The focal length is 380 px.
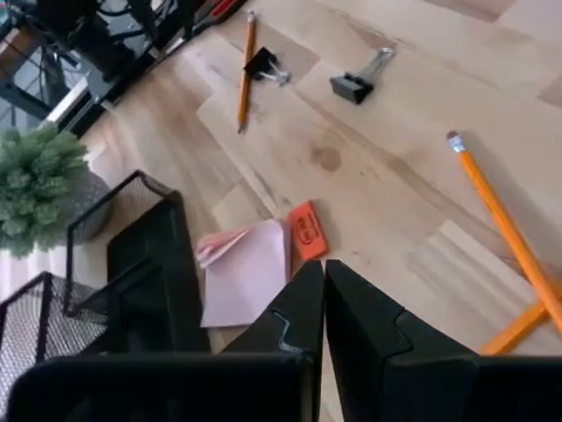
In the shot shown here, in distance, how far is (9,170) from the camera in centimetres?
37.0

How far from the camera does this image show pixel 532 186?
21.4 cm

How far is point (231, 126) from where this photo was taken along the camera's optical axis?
0.40 metres

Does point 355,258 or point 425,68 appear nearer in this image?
point 355,258

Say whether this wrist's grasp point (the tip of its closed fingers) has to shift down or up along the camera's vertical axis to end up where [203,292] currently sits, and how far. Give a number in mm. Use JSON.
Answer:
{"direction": "down", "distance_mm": 47}

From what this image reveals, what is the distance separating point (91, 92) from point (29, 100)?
3.757 ft

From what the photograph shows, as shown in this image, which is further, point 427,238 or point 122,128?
point 122,128

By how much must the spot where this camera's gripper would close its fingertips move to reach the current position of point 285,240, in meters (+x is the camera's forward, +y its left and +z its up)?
(0.174, 0.011, -0.002)

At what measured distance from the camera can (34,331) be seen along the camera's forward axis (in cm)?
27.9

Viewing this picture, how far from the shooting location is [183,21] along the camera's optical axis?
1.878 ft

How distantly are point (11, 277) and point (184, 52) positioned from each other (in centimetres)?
39.5

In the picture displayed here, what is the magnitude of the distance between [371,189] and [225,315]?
0.474ft

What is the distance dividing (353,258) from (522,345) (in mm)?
109

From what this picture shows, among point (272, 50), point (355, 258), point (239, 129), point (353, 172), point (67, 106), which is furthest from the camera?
point (67, 106)

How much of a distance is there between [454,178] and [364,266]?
8.2cm

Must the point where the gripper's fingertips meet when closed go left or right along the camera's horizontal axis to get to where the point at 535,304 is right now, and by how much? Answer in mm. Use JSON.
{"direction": "right", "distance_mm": 116}

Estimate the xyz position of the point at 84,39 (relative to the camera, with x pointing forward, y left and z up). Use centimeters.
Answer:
(54.5, 27.7, 24.3)

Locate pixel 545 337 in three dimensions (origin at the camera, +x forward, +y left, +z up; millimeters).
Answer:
(181, -131, -63)

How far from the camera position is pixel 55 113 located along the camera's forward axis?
2.309ft

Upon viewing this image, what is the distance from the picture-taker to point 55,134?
0.42 meters

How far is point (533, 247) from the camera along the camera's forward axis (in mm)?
201

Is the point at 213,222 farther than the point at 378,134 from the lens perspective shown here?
Yes

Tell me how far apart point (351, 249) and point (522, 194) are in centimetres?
11.0

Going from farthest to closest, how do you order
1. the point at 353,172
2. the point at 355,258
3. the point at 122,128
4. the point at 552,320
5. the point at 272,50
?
the point at 122,128 → the point at 272,50 → the point at 353,172 → the point at 355,258 → the point at 552,320

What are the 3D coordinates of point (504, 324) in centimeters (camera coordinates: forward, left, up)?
(19.4, -11.8, -6.0)

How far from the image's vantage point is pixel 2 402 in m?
0.25

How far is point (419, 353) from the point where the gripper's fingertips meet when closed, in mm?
52
